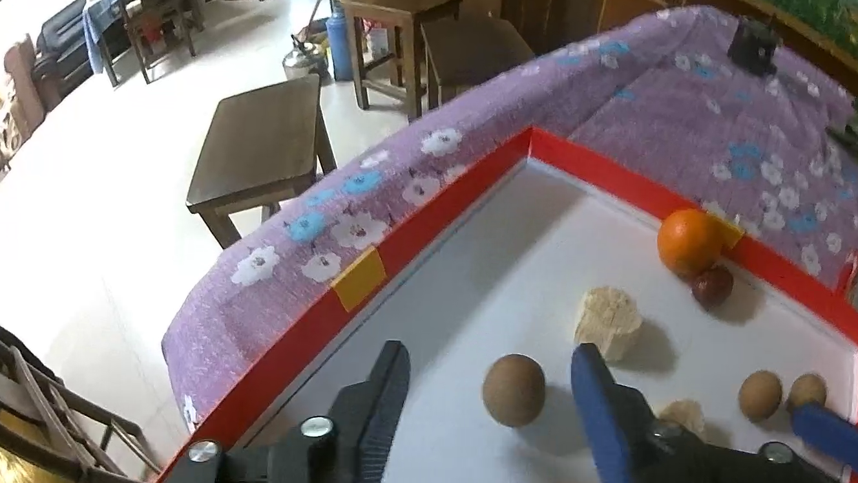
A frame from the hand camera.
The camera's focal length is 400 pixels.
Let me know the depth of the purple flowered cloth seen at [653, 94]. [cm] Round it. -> 32 cm
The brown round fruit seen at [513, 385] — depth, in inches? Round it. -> 5 in
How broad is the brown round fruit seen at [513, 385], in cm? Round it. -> 2 cm
